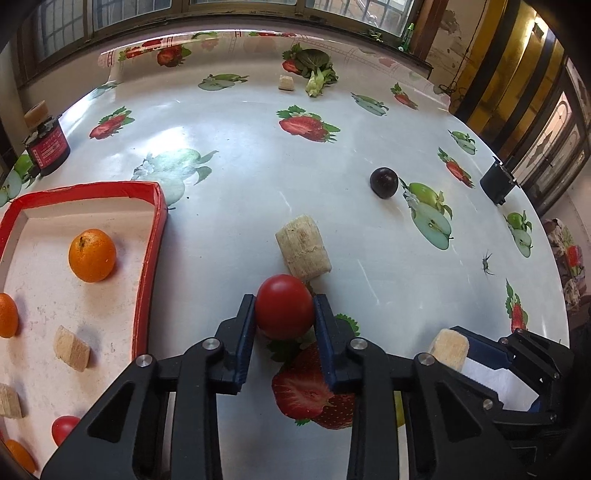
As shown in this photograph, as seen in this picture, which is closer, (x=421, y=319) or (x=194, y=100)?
(x=421, y=319)

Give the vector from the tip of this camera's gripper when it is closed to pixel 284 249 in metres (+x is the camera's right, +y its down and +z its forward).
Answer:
(0.001, -0.030, 0.004)

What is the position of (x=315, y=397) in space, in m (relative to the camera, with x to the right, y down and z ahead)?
(0.018, 0.088, 0.107)

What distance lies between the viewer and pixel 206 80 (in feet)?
0.997

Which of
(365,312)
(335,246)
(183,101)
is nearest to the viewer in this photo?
(365,312)

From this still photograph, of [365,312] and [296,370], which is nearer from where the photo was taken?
[296,370]

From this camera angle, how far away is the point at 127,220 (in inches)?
5.64

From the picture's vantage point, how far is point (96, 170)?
168mm

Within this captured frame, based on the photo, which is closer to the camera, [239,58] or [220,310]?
[220,310]

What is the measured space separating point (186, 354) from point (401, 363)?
8.0 cm

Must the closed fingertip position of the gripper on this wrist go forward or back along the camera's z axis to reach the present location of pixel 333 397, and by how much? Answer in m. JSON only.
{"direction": "back", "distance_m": 0.022}

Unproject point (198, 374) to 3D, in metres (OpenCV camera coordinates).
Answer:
(-0.028, 0.043, 0.061)

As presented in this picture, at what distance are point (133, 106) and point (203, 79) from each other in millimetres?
133

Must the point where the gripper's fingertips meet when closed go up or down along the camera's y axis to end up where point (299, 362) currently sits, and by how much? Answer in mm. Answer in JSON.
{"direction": "down", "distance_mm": 34}

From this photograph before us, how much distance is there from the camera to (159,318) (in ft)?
0.381

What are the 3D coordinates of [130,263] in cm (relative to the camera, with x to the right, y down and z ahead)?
(-10.3, 1.4, 12.8)

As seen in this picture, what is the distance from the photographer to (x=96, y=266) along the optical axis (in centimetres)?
10.3

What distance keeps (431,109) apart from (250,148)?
548mm

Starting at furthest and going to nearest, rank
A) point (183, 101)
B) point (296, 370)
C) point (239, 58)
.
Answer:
point (239, 58), point (183, 101), point (296, 370)

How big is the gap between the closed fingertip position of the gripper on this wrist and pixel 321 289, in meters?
0.028

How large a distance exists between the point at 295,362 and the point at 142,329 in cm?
8.5

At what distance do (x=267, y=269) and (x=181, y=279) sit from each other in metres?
0.056

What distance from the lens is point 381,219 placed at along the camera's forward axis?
0.185 metres

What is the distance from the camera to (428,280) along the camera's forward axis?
0.161m

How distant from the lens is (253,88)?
0.970 feet

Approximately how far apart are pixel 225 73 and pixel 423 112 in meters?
0.448

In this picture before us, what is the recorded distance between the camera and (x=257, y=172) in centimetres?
19.0
